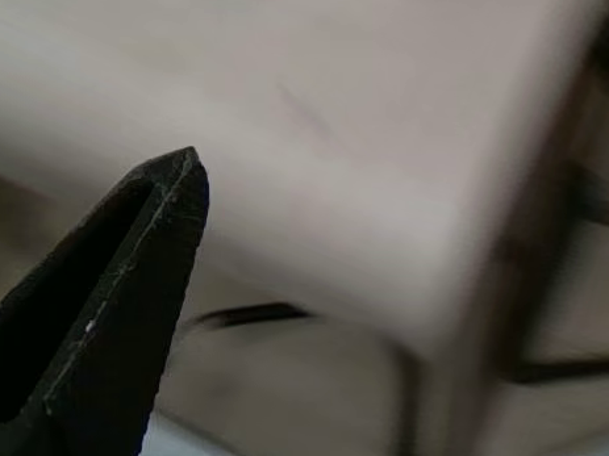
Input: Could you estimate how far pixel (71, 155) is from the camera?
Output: The camera is 30.7 centimetres from pixel (71, 155).
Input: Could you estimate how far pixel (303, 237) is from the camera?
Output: The camera is 25.8 centimetres from pixel (303, 237).
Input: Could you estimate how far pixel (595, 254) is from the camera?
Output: The camera is 100.7 centimetres from pixel (595, 254).
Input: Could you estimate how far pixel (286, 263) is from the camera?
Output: The camera is 26.3 centimetres from pixel (286, 263).
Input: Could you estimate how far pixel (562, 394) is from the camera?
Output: The camera is 93.2 centimetres from pixel (562, 394).
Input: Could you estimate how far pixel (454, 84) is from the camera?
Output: The camera is 26.0 centimetres from pixel (454, 84).
